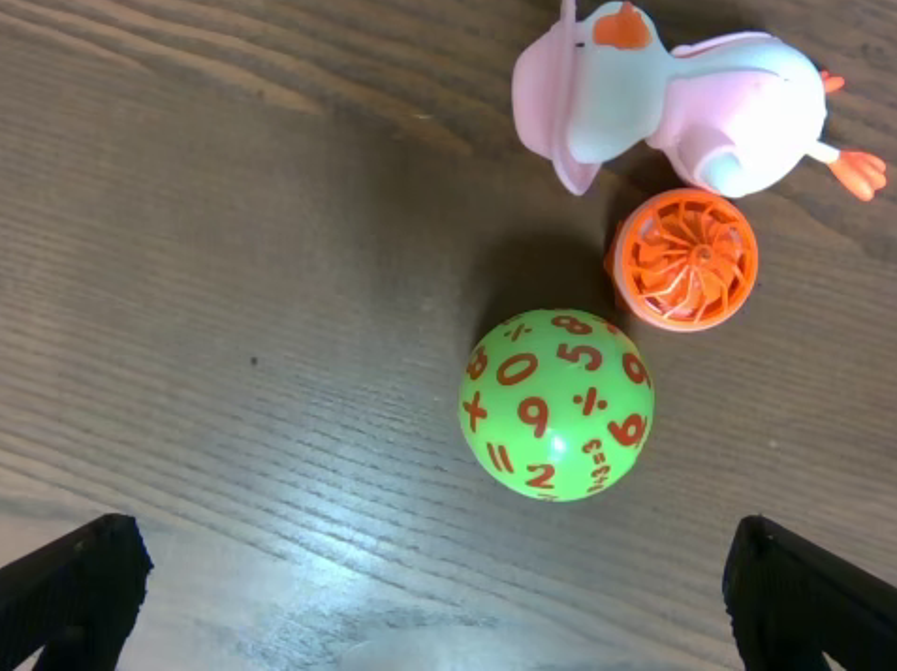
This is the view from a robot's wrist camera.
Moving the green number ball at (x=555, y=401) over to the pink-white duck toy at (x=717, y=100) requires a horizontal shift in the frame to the right.
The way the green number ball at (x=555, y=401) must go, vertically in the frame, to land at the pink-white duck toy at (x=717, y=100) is up.
